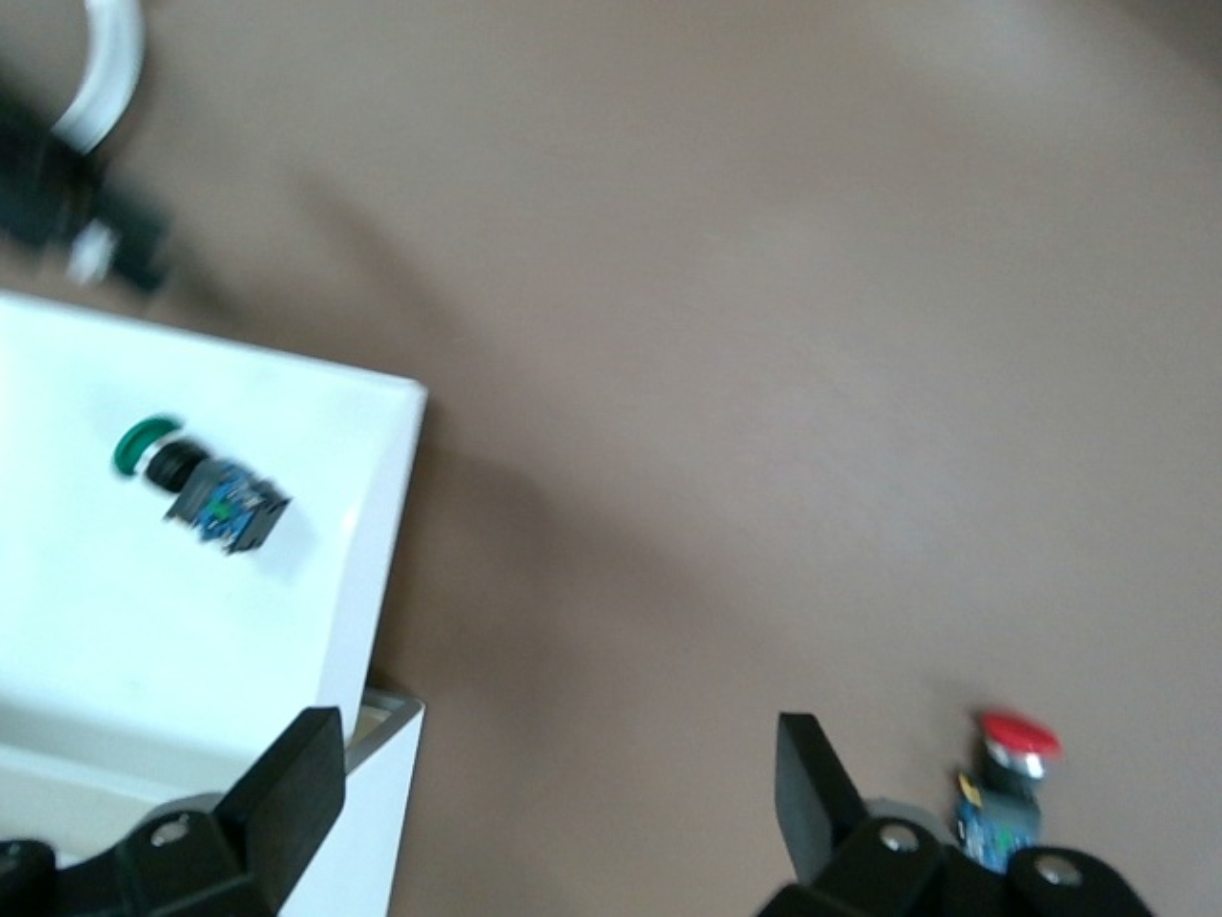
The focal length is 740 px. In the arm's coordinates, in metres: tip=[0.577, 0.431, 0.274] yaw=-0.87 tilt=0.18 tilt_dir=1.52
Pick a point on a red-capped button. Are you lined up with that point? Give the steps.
Red-capped button: at (1024, 736)
Going straight down, the gripper lands at: (657, 565)
Gap right in the image ~ 0.195 m
Gap up in the image ~ -0.088 m
Image right, in the arm's axes = (cos(yaw), sin(yaw)) = (cos(-0.87), sin(-0.87)) = (0.645, -0.764)
Image up, in the arm's axes = (-sin(yaw), cos(yaw)) = (0.764, 0.645)
Move = gap right * image right + gap up * image up = 0.195 * (0.645, -0.764) + (-0.088) * (0.764, 0.645) = (0.059, -0.206) m
Goal = tip + move = (0.577, 0.431) + (0.059, -0.206) = (0.636, 0.225) m
Distance to move = sqrt(0.059**2 + (-0.206)**2) = 0.214 m
Lined up (within 0.02 m)? 0.214 >= 0.02, so no
